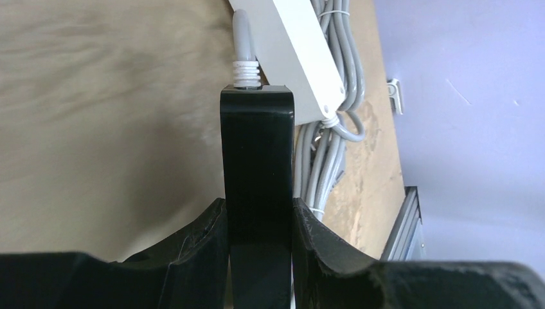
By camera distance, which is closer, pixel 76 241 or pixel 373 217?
pixel 76 241

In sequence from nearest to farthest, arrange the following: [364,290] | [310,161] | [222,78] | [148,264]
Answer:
[364,290] < [148,264] < [222,78] < [310,161]

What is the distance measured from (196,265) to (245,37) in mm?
101

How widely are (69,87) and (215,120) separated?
82 millimetres

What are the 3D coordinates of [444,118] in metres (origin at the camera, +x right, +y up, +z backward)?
(0.288, 0.067, -0.470)

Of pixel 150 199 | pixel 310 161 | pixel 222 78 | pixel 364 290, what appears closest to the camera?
pixel 364 290

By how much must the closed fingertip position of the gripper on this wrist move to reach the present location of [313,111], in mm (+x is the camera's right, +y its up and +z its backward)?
(34, 57, -48)

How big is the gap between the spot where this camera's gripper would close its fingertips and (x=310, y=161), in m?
0.109

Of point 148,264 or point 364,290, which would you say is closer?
point 364,290

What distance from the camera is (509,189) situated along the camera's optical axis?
46.9 centimetres

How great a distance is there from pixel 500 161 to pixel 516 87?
5.03 inches

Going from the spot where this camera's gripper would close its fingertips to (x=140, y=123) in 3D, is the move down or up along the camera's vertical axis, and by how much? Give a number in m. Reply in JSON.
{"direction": "up", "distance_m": 0.043}

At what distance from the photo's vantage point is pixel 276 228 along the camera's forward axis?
130 mm

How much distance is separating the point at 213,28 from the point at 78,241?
14.6cm

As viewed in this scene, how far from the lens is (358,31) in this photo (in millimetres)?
371

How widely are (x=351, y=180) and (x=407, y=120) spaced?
0.237 meters

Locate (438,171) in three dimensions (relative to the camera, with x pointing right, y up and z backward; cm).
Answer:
(31.0, -2.7, -52.5)

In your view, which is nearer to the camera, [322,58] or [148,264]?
[148,264]

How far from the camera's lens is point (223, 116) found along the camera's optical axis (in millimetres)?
112

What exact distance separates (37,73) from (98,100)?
0.078 ft

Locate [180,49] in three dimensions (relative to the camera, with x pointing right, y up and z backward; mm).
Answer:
(-58, 65, -166)

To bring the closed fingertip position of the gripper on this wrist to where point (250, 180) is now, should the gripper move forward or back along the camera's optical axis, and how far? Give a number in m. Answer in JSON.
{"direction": "back", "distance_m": 0.027}

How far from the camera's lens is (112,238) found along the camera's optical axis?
13.7 cm

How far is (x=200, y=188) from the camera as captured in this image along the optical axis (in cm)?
17.7

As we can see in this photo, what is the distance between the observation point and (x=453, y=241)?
0.583 metres

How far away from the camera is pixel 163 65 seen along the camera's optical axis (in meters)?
0.157

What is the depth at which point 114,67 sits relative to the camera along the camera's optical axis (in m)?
0.137
